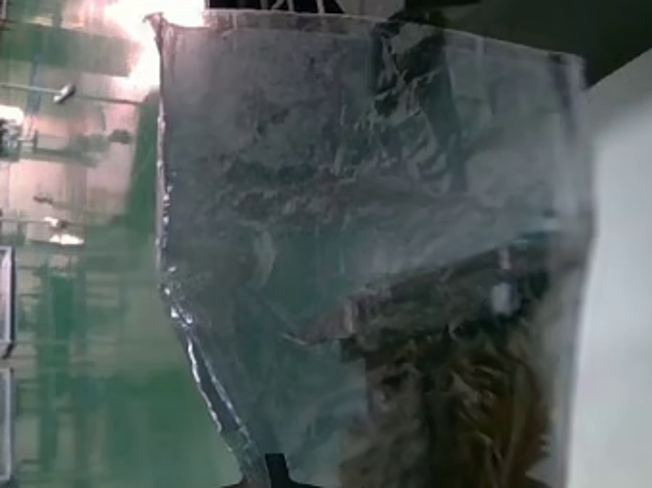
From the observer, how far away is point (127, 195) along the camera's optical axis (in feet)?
12.359

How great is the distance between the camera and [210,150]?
19.1 centimetres

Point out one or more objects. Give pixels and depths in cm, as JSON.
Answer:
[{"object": "bag", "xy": [397, 321], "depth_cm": 19.6}, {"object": "card", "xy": [472, 402], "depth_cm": 20.3}]

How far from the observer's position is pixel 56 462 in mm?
4631

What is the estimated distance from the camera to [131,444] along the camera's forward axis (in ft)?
11.603

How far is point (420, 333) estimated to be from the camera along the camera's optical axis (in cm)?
19.9

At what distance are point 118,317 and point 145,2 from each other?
1611 mm

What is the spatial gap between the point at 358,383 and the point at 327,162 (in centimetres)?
5.7

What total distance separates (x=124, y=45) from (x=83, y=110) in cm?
81.7

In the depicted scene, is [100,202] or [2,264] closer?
[100,202]

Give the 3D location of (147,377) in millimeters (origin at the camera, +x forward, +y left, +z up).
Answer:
(3416, 818, -610)

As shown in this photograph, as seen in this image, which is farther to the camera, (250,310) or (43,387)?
(43,387)

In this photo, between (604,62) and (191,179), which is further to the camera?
(604,62)

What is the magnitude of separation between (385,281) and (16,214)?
670.6cm

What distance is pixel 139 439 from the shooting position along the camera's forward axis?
3.441 m

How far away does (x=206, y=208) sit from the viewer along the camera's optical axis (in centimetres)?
18.8

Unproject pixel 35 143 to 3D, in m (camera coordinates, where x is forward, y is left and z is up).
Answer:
(5.774, 2.312, 0.803)

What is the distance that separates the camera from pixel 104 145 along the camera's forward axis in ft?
13.683
